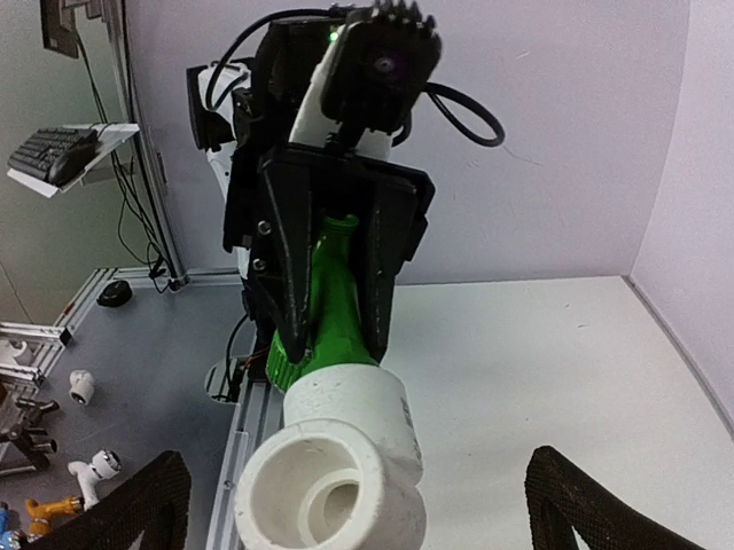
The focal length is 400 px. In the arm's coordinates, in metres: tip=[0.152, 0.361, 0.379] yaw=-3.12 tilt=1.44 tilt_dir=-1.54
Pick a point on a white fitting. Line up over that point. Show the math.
White fitting: pixel (329, 484)
Where the gripper would land: (367, 473)
Error right in the picture ≈ -0.009 m
Error up in the picture ≈ -0.009 m
Picture right, in the arm's axes = (cos(yaw), sin(yaw)) = (cos(-3.12), sin(-3.12)) = (-1.000, -0.022)
Picture up, in the arm's axes = (-sin(yaw), cos(yaw)) = (0.022, -1.000)
Move = error right × picture right + error up × picture up = -0.009 × (-1.000, -0.022) + (-0.009) × (0.022, -1.000) = (0.009, 0.009) m
Goal = tip + move = (0.152, 0.361) + (0.009, 0.009) = (0.161, 0.370) m
Distance to move = √(0.009² + 0.009²) = 0.013 m
Already lined up (within 0.02 m)? 0.013 < 0.02, so yes
